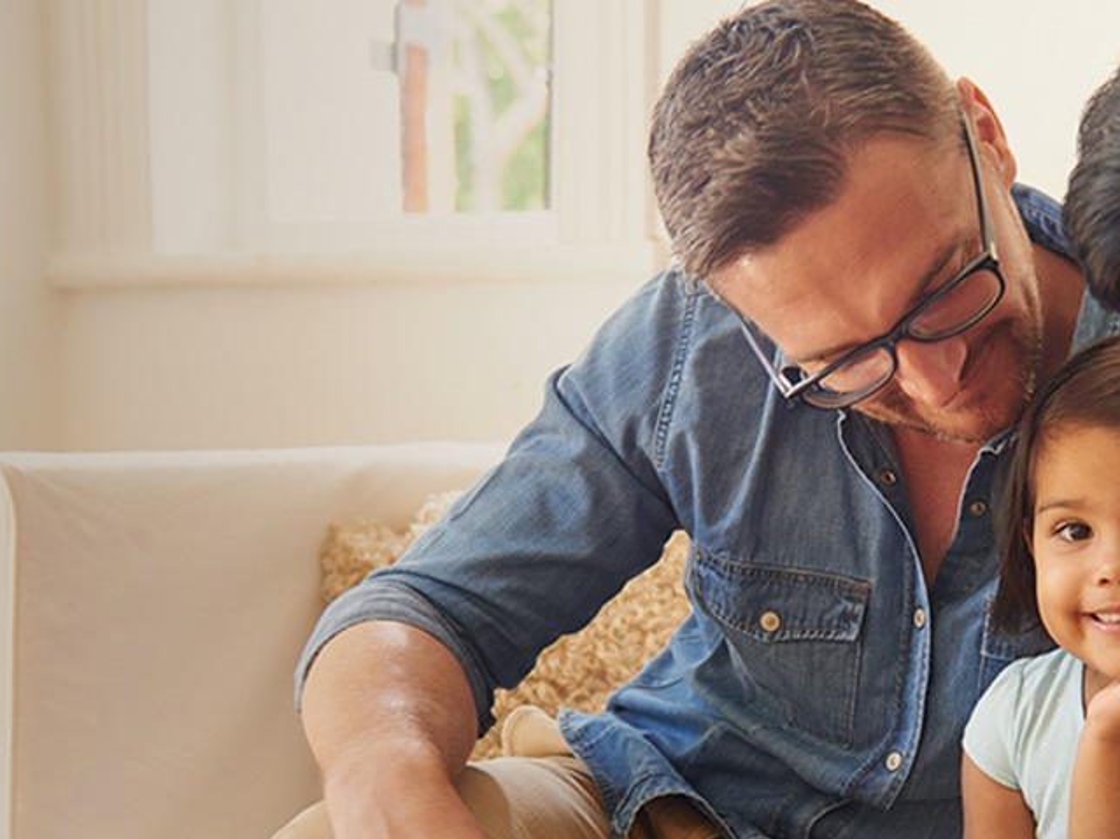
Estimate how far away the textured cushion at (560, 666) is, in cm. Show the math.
Endpoints: (322, 597), (689, 599)
Physical size ≈ 30.3 cm
Size in the image = √((689 − 322)² + (599 − 597)²) = 367 px
Focal length ≈ 2110 px
Depth = focal length × physical size / size in the image = 2110 × 30.3 / 367 = 174.2 cm
